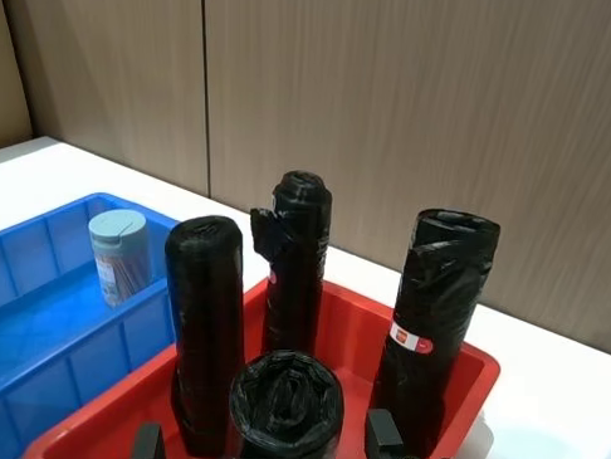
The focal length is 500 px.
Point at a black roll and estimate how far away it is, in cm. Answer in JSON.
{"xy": [287, 404], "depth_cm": 17.0}
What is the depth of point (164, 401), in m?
0.323
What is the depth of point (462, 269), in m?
0.267
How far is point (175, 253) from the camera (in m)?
0.253
